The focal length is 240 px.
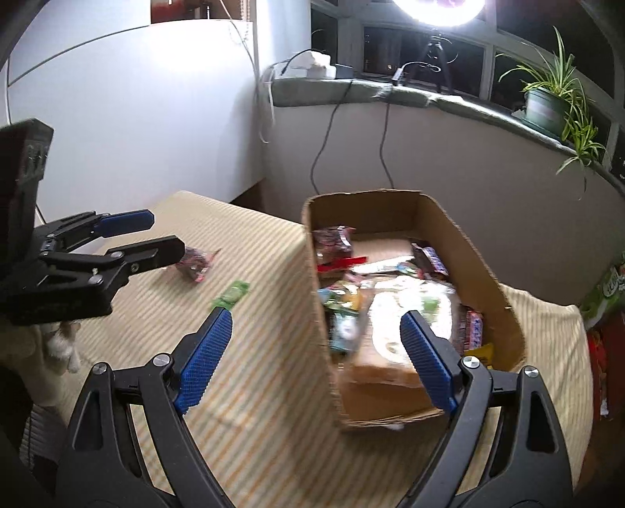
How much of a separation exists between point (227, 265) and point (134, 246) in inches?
6.98

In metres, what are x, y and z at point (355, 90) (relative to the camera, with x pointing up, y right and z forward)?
(0.355, 0.094, 0.460)

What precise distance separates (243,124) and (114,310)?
55.9cm

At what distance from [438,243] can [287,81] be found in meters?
0.539

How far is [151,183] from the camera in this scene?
0.415 metres

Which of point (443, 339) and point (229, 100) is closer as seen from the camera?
point (443, 339)

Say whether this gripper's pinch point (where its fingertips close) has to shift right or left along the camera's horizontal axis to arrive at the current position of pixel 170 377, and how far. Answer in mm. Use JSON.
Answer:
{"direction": "left", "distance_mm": 50}

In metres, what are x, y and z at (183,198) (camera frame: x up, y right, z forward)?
(0.098, -0.266, 0.429)

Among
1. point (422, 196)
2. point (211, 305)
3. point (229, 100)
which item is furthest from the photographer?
point (229, 100)

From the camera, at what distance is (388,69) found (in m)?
0.973

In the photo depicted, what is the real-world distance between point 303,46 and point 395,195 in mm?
727

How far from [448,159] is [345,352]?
1.549 feet

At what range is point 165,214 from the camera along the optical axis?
0.391m

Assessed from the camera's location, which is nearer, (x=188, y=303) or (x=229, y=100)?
(x=188, y=303)

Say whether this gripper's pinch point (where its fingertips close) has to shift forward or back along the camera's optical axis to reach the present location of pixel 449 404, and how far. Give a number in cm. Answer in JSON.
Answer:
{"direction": "back", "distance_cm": 7.4}

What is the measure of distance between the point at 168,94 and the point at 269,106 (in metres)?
0.293

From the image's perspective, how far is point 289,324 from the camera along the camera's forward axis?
0.770 feet

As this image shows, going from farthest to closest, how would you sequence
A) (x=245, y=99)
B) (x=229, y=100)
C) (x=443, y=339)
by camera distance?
(x=245, y=99) → (x=229, y=100) → (x=443, y=339)

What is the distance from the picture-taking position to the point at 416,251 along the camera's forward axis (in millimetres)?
268

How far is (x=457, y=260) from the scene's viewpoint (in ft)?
0.794

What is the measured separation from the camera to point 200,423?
0.490 feet

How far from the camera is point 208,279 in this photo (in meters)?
0.278

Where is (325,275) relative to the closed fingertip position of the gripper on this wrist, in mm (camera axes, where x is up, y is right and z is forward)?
(5, 11, 138)

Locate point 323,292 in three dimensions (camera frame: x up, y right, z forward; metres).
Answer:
(-0.044, 0.009, 0.231)

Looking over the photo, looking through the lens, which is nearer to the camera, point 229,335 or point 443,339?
point 443,339

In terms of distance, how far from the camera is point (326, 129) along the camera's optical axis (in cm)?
54.9

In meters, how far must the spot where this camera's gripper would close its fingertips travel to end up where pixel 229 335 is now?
0.049
